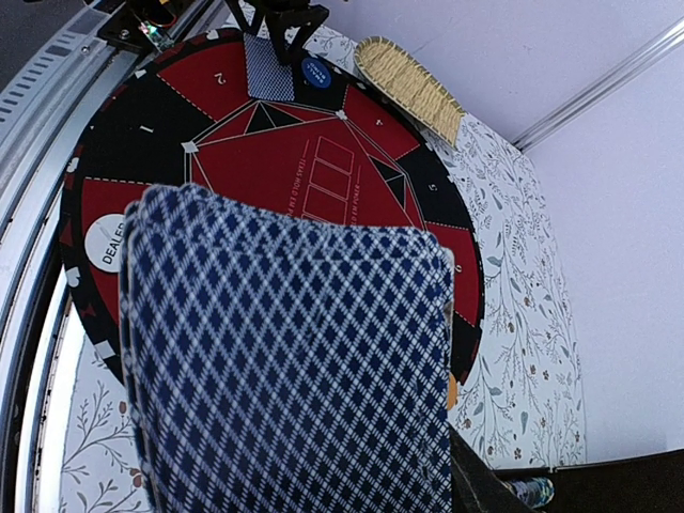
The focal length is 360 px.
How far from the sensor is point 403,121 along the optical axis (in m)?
0.51

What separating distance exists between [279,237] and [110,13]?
45.7cm

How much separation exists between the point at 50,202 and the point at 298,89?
304 mm

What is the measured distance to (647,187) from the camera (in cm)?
50.0

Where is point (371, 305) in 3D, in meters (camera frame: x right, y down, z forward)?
(0.005, 0.010, 0.070)

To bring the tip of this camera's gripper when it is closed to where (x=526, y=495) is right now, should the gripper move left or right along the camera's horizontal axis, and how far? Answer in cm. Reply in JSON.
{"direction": "right", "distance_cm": 19.5}

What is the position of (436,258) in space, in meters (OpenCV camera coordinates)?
(0.021, 0.001, 0.083)

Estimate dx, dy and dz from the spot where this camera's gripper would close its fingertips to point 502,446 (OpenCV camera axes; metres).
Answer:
(0.189, 0.177, 0.274)

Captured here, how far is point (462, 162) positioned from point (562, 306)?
0.32 metres

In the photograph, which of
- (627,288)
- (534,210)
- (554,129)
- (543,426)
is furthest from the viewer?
(554,129)

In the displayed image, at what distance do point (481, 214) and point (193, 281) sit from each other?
0.53m

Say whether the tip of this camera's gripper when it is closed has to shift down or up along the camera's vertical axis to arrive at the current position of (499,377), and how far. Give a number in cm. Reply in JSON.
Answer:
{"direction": "down", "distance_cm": 10.1}

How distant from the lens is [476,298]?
433 millimetres

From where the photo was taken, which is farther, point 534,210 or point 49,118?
point 534,210

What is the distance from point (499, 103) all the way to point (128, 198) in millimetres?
741

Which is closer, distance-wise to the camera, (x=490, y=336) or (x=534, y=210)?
(x=490, y=336)

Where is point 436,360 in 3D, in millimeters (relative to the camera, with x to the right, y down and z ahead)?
(20, 23, 75)

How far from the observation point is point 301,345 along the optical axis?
0.06 meters

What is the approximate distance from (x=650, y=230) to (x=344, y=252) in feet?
2.23

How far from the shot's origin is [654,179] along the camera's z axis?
0.49 meters

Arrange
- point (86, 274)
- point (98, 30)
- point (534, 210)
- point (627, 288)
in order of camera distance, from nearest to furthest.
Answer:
1. point (86, 274)
2. point (98, 30)
3. point (627, 288)
4. point (534, 210)

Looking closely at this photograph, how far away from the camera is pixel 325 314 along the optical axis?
65 mm

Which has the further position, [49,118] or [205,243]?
[49,118]

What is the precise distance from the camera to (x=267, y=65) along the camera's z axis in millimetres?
378

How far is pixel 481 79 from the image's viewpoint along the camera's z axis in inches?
25.90

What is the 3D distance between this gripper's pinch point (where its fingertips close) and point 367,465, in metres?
0.04

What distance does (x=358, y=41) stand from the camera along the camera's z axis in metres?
0.60
